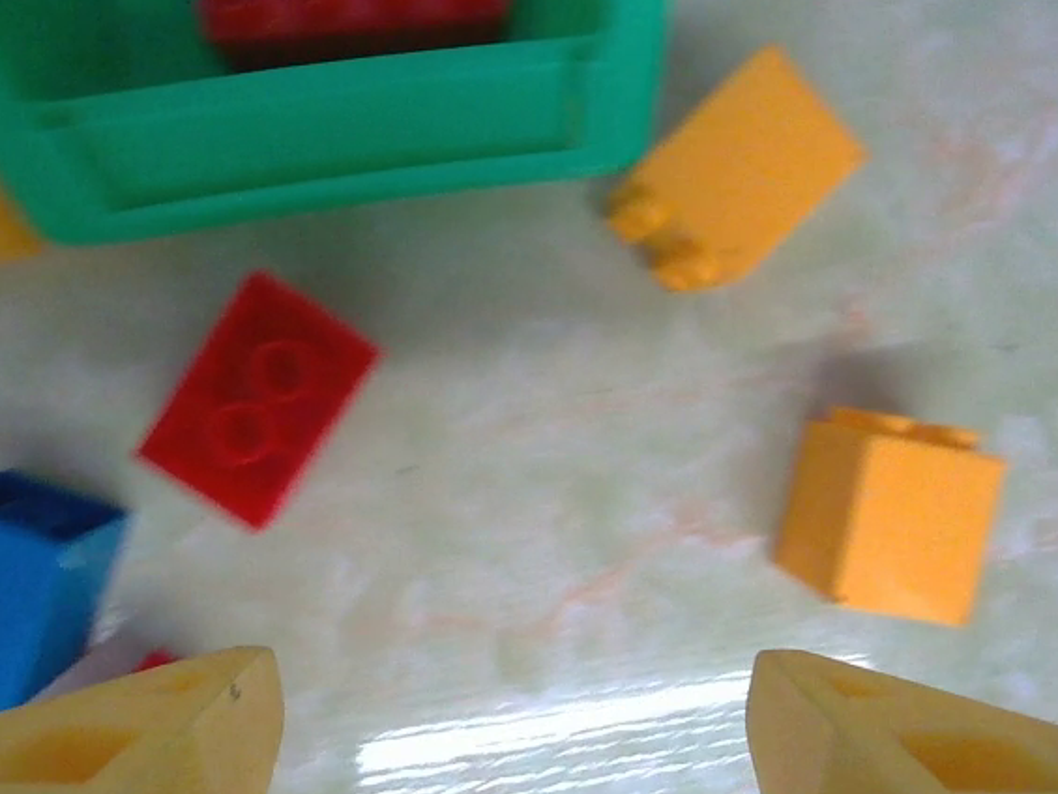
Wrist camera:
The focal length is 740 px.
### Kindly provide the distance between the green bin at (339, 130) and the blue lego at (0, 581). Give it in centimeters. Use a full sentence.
The segment joining the green bin and the blue lego at (0, 581) has a length of 11.2cm.

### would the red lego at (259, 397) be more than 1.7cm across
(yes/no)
yes

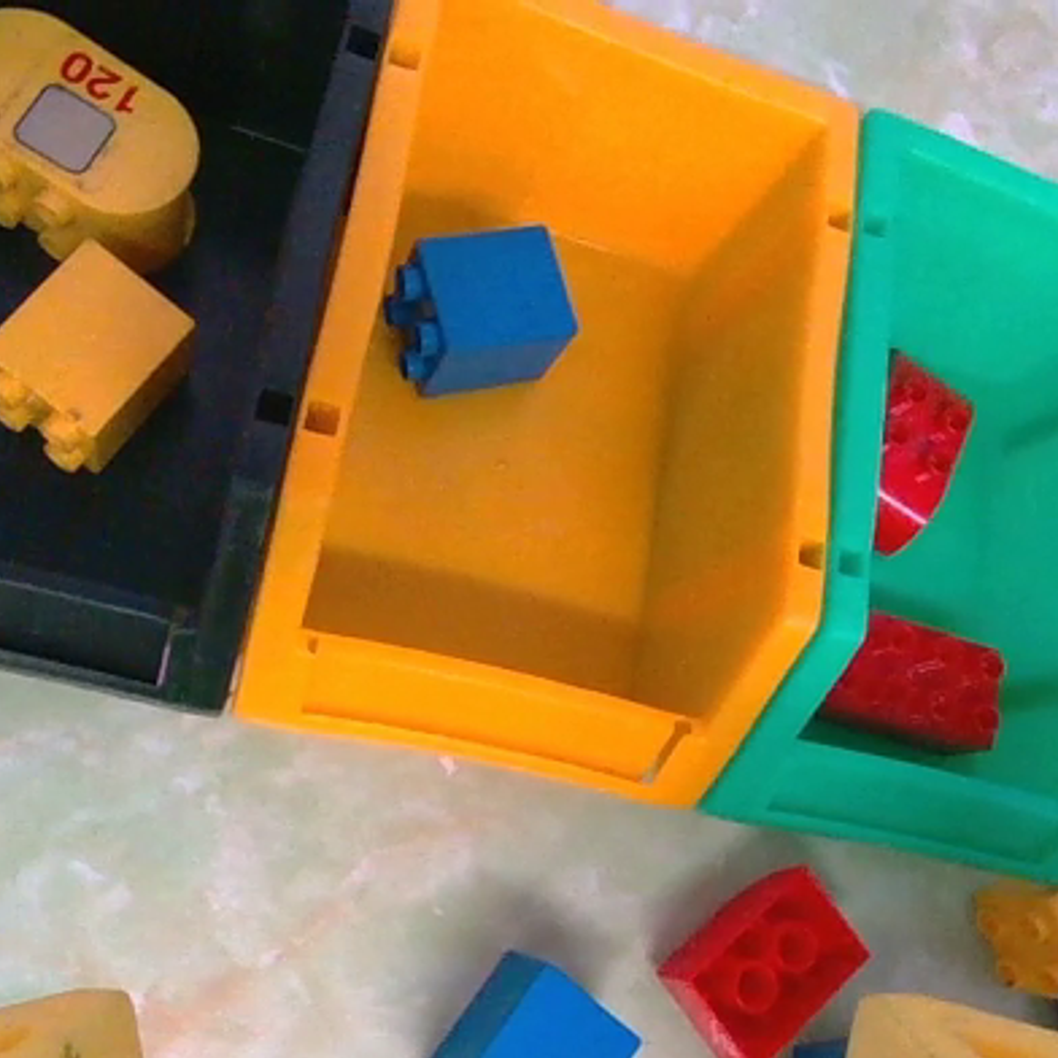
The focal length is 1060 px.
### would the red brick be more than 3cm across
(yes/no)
yes

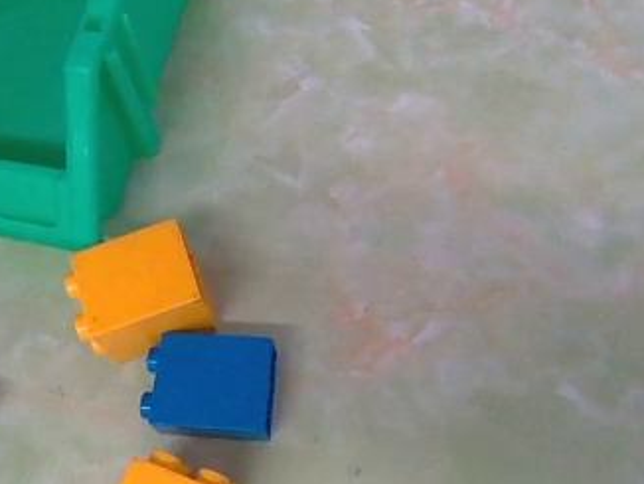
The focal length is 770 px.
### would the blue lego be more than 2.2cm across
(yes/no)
yes

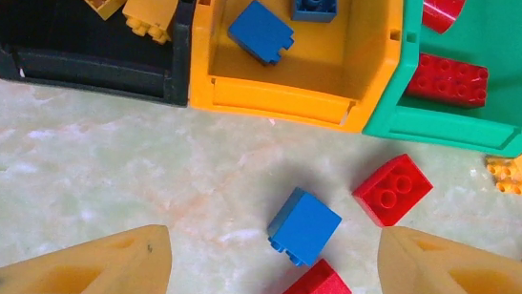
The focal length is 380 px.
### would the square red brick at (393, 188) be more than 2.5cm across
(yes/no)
yes

